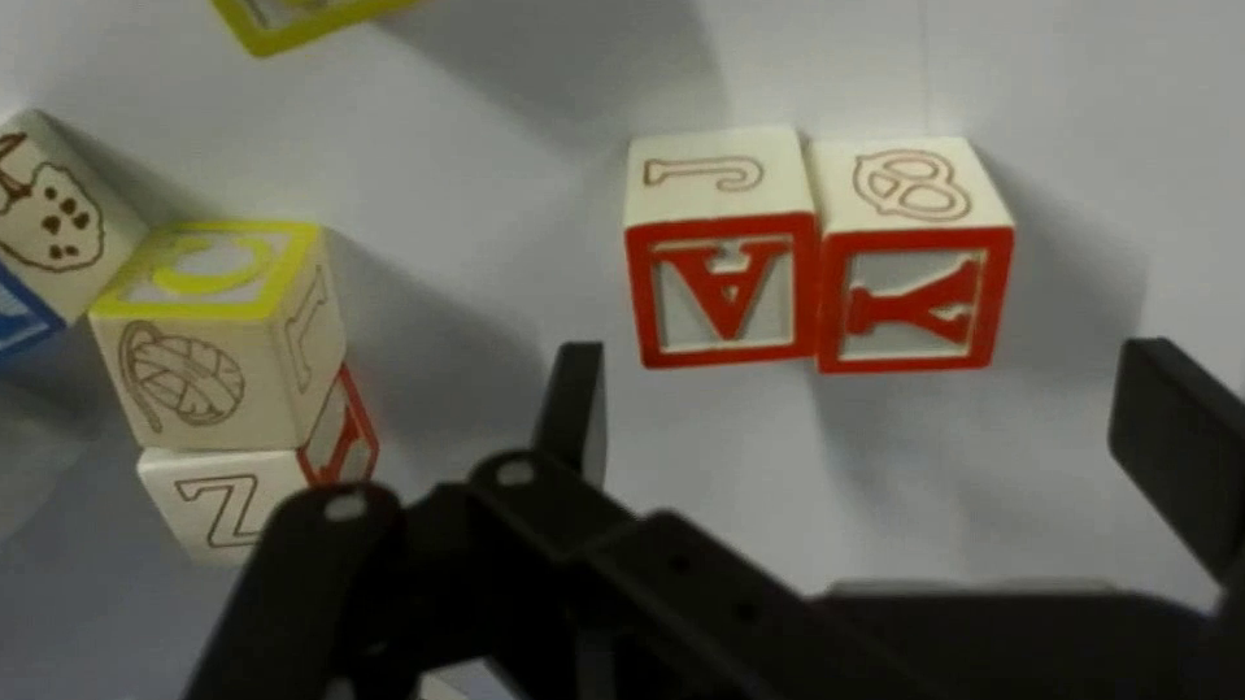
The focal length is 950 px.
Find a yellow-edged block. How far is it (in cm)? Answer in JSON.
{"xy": [214, 314], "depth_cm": 15.7}
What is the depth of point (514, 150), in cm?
17.2
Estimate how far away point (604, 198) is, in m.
0.178
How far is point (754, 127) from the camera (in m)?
0.170
